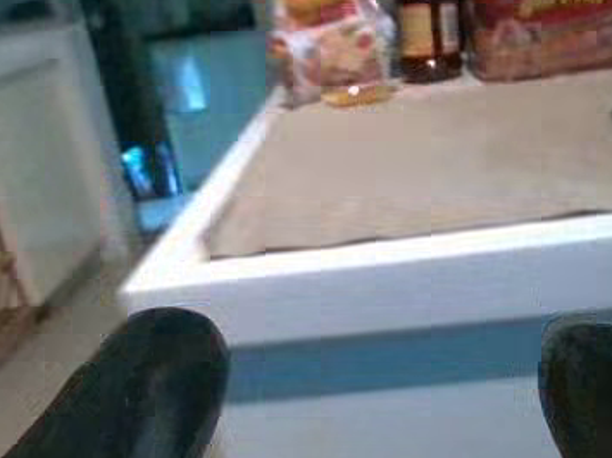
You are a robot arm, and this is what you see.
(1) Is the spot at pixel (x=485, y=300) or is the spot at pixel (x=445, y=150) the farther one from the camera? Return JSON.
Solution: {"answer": "spot at pixel (x=445, y=150)"}
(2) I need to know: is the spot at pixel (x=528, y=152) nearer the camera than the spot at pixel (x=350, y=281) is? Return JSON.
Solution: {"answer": false}
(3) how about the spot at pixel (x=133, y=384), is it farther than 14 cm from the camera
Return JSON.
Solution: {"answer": false}
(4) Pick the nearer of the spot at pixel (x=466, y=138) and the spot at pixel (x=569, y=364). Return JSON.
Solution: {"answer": "spot at pixel (x=569, y=364)"}
